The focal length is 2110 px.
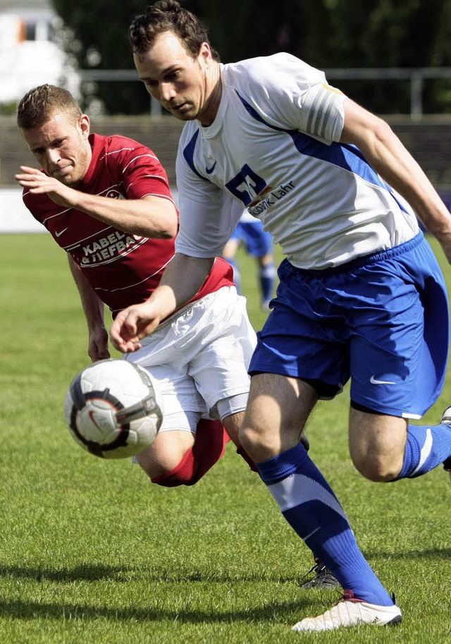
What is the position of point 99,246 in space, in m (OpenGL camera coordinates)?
(-0.59, 0.35, -9.89)

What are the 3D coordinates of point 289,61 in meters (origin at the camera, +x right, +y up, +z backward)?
(0.23, 0.96, -7.75)

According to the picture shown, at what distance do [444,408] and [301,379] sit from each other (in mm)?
9580

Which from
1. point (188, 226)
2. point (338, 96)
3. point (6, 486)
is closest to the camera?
point (338, 96)

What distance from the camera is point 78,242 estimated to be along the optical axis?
32.5ft

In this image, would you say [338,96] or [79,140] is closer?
[338,96]

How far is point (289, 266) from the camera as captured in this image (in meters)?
8.37

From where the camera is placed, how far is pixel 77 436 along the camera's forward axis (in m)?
8.19

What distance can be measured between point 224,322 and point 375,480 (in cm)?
258

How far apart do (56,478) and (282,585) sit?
4270mm

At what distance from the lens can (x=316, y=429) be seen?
53.0 ft

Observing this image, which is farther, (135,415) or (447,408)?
(447,408)

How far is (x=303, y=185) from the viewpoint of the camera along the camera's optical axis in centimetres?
786

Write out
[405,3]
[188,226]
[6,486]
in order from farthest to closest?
[405,3]
[6,486]
[188,226]

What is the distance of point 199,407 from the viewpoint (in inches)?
403

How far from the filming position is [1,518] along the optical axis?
11289 mm

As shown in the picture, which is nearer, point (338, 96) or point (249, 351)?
point (338, 96)

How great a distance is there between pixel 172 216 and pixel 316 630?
1.97 meters

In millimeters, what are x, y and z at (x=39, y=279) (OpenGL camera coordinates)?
(-3474, 791, -39437)

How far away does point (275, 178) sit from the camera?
788cm

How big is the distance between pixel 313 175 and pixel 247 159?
264 millimetres

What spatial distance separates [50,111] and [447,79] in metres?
59.5

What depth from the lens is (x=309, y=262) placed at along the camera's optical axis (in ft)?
26.6
